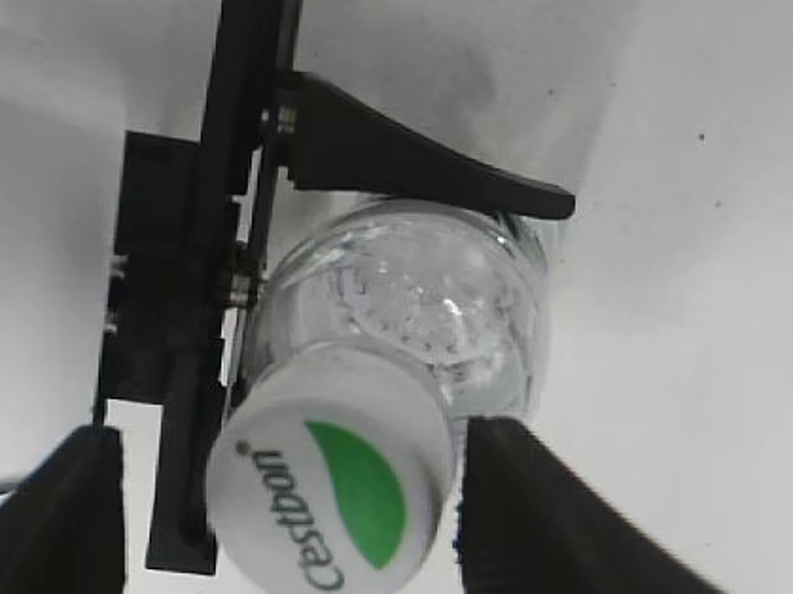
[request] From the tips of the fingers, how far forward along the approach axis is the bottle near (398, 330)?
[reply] 2.7 in
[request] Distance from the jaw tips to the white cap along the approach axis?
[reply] 0.3 in
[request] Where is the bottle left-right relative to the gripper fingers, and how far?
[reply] right 0.9 in
